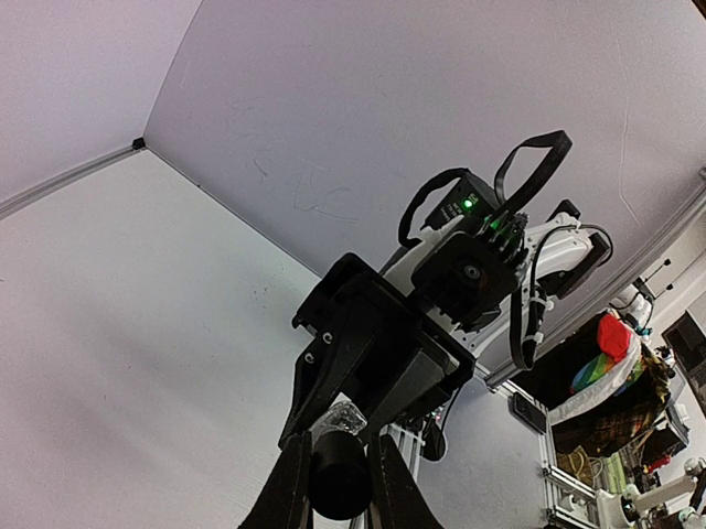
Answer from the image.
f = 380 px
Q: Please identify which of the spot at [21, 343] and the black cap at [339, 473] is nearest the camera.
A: black cap at [339, 473]
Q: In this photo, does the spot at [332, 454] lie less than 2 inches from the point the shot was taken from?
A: No.
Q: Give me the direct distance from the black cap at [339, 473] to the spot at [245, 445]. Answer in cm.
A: 45.4
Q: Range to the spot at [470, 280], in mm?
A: 152
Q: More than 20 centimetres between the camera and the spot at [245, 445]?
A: Yes.
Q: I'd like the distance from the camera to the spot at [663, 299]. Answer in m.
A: 3.593
